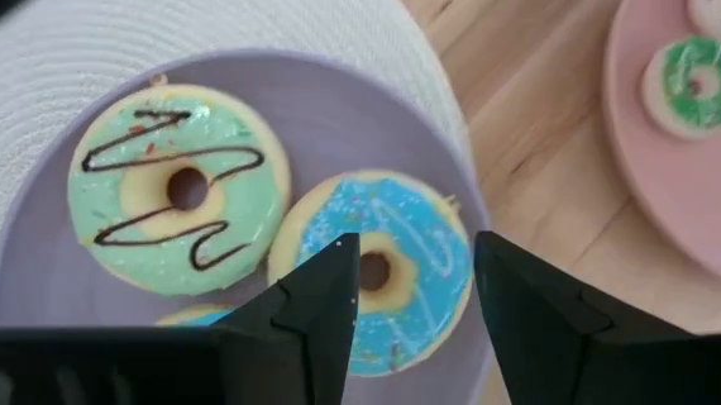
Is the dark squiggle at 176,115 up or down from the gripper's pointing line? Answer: Up
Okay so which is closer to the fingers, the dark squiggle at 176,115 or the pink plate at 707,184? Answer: The dark squiggle
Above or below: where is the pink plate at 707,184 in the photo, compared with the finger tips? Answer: Above
